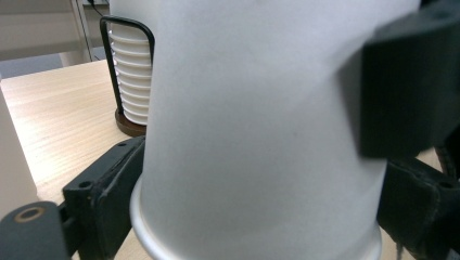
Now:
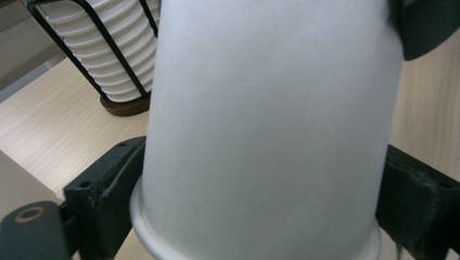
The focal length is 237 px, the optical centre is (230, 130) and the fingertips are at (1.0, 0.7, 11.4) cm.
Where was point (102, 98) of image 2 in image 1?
[118, 111]
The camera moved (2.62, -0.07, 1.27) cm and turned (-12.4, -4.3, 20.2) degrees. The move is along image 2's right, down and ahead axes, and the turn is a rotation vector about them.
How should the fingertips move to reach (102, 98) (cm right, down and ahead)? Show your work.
Match in image 1: (118, 111)
Lens distortion: small
Without the rotation = (118, 111) rotated by (12.4, 4.3, -20.2) degrees = (128, 97)
Parallax in x = 128 - 102 = 26 px
Pixels from centre = 128 - 230 = -102 px
Depth = (focal length * move right - pixels from centre * move ahead) / parallax = (237 * 2.62 - (-102) * 1.27) / 26 = (620.94 - (-129.54)) / 26 = 750.48 / 26 = 28.9 cm
Right of the camera = (x - centre x) * depth / focal length = (102 - 230) * 28.9 / 237 = -15.6 cm
Down from the camera = (y - centre y) * depth / focal length = (98 - 130) * 28.9 / 237 = -3.9 cm
From the fingertips = (right, down, depth) - fingertips = (-15.6, -3.9, 28.9) - (1.0, 0.7, 11.4) = (-16.6, -4.6, 17.5) cm
Between the fingers? no
